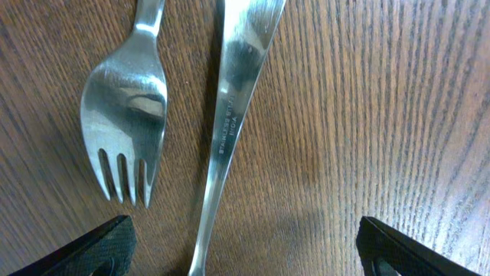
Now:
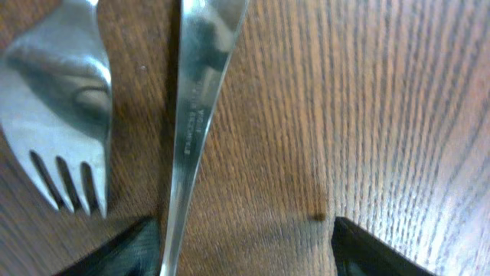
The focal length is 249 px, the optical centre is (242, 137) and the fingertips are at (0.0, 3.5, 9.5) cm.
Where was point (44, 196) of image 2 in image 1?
[101, 187]
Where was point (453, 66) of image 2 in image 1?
[449, 80]
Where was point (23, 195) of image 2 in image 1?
[82, 187]
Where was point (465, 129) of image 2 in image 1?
[462, 134]
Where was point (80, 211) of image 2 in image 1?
[127, 202]
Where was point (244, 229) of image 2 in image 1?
[265, 221]
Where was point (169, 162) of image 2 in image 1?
[203, 161]
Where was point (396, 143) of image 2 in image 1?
[400, 147]
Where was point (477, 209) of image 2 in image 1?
[477, 208]
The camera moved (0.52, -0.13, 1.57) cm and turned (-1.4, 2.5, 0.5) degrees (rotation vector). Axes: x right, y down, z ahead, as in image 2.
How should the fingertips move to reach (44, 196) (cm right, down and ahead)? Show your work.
Same point in image 1: (101, 187)
Lens distortion: small
Corrected for the turn = (101, 187) rotated by (1.4, -2.5, -0.5) degrees = (87, 183)
Shift in x = 87 - 44 = 43 px
Pixels from centre = 87 - 242 = -155 px
Depth = (focal length * move right - pixels from centre * move ahead) / shift = (249 * 0.52 - (-155) * 1.57) / 43 = (129.48 - (-243.35)) / 43 = 372.83 / 43 = 8.7 cm
Right of the camera = (x - centre x) * depth / focal length = (44 - 242) * 8.7 / 249 = -6.9 cm
Down from the camera = (y - centre y) * depth / focal length = (196 - 137) * 8.7 / 249 = 2.1 cm
From the fingertips = (right, down, depth) - fingertips = (-6.9, 2.1, 8.7) - (0.0, 3.5, 9.5) = (-6.9, -1.4, -0.8) cm
Would the fingertips close on that exact spot? no
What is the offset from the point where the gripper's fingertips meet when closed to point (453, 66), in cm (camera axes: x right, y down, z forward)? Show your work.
Same point in image 1: (449, 80)
Lens distortion: small
Corrected for the turn = (449, 80) rotated by (1.4, -2.5, -0.5) degrees = (432, 74)
Shift in x = 432 - 453 = -21 px
Pixels from centre = 432 - 242 = 190 px
Depth = (focal length * move right - pixels from centre * move ahead) / shift = (249 * 0.52 - 190 * 1.57) / (-21) = (129.48 - 298.3) / (-21) = -168.82 / (-21) = 8.0 cm
Right of the camera = (x - centre x) * depth / focal length = (453 - 242) * 8.0 / 249 = 6.8 cm
Down from the camera = (y - centre y) * depth / focal length = (66 - 137) * 8.0 / 249 = -2.3 cm
From the fingertips = (right, down, depth) - fingertips = (6.8, -2.3, 8.0) - (0.0, 3.5, 9.5) = (6.8, -5.8, -1.5) cm
Would the fingertips close on that exact spot? no
